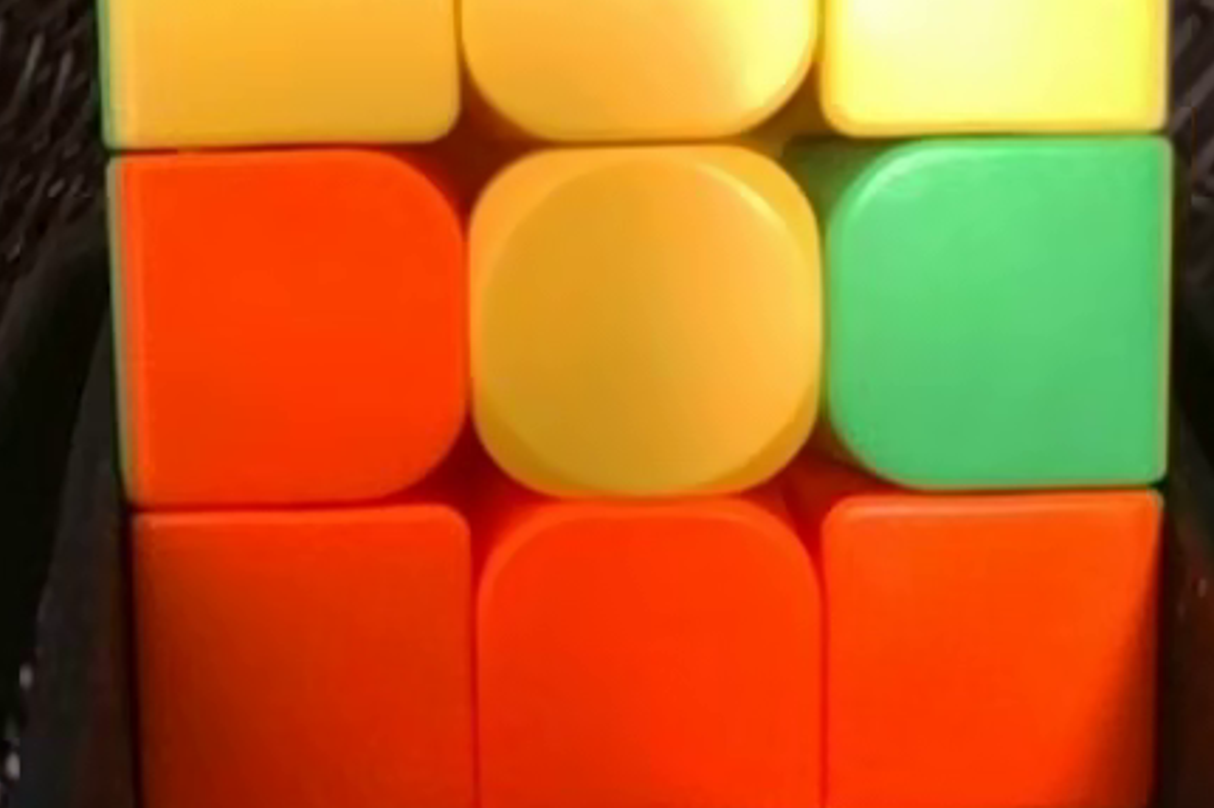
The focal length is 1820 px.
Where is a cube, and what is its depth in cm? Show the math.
Position in the image: (640, 311)
Endpoints: (466, 322), (823, 322)
Apparent span = 823 - 466 = 357 px
True span ≈ 2.1 cm
Distance from the camera = focal length * true span / apparent span = 1820 * 2.1 / 357 = 10.7 cm
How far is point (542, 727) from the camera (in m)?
0.11
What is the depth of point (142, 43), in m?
0.10
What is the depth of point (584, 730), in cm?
10.8
